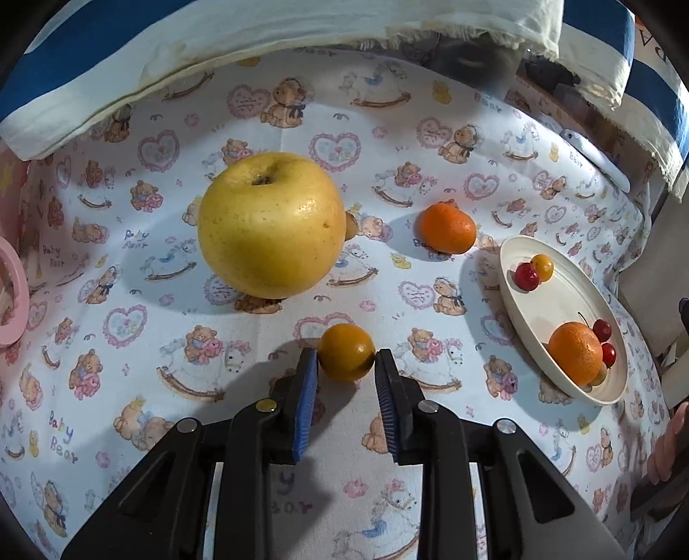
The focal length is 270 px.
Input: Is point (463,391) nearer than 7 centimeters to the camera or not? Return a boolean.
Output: False
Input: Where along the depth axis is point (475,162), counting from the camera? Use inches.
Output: Close to 7 inches.
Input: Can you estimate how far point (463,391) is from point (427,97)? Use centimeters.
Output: Close to 19 centimeters.
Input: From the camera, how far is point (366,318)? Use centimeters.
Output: The depth is 16 centimeters.
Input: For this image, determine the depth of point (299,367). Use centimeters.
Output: I'd say 10 centimeters.
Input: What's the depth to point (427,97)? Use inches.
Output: Estimated at 5 inches.
